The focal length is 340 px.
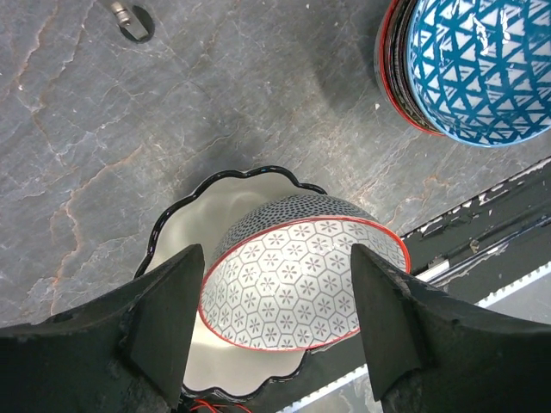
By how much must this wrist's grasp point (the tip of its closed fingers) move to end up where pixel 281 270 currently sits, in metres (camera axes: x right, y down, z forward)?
(0.003, 0.026, 0.084)

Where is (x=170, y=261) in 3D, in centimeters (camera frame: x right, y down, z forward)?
(-3.9, 2.0, 11.9)

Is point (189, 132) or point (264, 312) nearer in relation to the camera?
point (264, 312)

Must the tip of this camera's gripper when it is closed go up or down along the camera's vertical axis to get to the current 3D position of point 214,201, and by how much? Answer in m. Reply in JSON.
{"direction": "up", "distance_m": 0.021}

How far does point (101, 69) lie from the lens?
0.800ft

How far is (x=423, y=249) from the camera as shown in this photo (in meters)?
0.33

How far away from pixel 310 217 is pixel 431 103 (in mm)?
135

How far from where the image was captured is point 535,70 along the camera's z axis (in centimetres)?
21.5

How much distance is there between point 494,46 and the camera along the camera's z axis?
223 mm

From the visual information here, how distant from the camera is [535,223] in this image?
0.34 metres

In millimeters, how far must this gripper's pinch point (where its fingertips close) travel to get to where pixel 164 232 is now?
61

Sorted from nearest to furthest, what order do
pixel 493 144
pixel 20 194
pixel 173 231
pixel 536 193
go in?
1. pixel 173 231
2. pixel 493 144
3. pixel 20 194
4. pixel 536 193

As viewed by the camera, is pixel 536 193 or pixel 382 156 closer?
pixel 382 156

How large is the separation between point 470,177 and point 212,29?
0.871 ft

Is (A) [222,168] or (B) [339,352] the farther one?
(B) [339,352]

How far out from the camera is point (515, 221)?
1.122 ft

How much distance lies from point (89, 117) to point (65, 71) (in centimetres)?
3.4

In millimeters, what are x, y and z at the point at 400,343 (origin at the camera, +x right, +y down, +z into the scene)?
(31, 35, 85)

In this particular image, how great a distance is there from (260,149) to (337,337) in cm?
15.6

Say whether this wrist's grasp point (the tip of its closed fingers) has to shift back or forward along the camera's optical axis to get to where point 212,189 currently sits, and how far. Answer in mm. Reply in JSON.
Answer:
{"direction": "forward", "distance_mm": 29}

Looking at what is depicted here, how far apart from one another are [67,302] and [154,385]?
253 mm

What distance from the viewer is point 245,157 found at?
279mm

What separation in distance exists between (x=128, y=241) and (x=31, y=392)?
0.25 meters

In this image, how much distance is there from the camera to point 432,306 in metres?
0.08

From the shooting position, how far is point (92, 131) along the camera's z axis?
25.4 centimetres

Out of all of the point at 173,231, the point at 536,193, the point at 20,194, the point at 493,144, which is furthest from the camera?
the point at 536,193

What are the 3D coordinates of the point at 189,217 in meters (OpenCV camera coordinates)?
(-0.048, 0.006, 0.176)
